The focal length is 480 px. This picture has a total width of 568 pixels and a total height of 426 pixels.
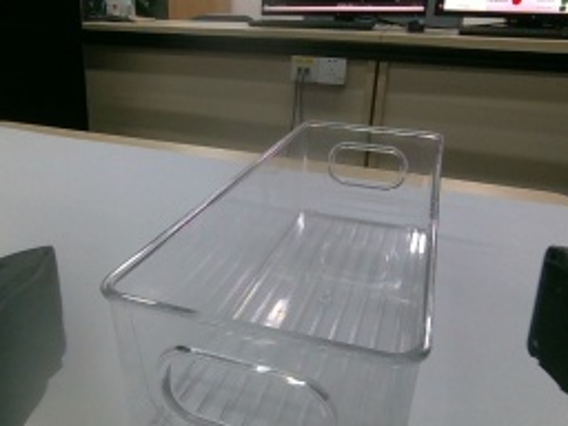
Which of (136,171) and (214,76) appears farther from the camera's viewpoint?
(214,76)

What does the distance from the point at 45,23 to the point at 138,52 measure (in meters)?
0.367

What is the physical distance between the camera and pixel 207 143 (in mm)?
1717

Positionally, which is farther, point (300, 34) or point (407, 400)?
point (300, 34)

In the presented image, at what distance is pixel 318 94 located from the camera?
61.82 inches

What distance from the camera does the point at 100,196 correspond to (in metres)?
0.404

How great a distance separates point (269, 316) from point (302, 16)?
70.49 inches

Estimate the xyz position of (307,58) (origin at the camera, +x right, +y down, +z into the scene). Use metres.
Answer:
(0.070, -0.478, 1.521)

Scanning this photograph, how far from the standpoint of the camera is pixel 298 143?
1.137ft

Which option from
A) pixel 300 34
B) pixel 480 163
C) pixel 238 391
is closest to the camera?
pixel 238 391

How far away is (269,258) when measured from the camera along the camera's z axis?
0.317 metres

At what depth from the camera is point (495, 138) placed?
149.6 cm

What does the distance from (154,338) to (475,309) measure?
7.80 inches

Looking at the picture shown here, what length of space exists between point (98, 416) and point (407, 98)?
57.79 inches

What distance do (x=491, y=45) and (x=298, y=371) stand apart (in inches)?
43.03

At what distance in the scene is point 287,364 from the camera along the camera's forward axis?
134mm

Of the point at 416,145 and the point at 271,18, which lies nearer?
the point at 416,145

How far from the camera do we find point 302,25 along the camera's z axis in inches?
68.11

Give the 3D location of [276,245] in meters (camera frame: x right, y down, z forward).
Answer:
(-0.006, 0.022, 0.333)

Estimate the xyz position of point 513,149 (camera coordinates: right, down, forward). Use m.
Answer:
(0.685, -0.188, 1.495)

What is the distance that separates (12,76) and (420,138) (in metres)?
1.457

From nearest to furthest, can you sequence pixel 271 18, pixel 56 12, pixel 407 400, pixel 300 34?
pixel 407 400, pixel 300 34, pixel 56 12, pixel 271 18

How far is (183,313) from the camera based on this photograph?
139mm
